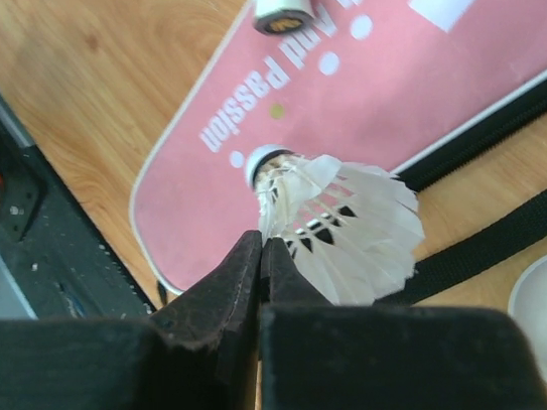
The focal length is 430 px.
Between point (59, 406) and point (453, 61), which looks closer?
point (59, 406)

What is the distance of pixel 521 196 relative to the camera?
191mm

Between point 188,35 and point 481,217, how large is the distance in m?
0.216

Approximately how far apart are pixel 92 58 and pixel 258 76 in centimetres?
18.0

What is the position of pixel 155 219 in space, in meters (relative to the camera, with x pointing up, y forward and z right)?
(-0.009, 0.291, -0.079)

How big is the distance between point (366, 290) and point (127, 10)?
27.8 centimetres

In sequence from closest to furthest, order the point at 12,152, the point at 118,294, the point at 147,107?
the point at 147,107 < the point at 118,294 < the point at 12,152

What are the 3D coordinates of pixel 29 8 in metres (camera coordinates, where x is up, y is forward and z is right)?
(0.181, 0.391, -0.224)

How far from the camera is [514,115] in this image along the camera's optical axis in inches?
7.14

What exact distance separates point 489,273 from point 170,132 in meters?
0.201

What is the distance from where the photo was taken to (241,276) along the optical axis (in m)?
0.103

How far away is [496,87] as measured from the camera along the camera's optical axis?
0.597ft

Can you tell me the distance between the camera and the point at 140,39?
0.315 metres

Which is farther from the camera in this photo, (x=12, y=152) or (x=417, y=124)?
(x=12, y=152)

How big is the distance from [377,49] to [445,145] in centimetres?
5.8

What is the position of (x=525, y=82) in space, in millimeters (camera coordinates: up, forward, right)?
(51, 176, 105)

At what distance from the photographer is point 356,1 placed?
213mm

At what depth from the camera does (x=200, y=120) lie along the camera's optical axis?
0.265 m

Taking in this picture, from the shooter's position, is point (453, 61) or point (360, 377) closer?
point (360, 377)

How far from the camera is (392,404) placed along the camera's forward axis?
31 mm

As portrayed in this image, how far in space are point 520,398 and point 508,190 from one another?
18.6 cm

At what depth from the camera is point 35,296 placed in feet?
1.333

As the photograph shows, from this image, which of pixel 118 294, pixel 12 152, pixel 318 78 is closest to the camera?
pixel 318 78
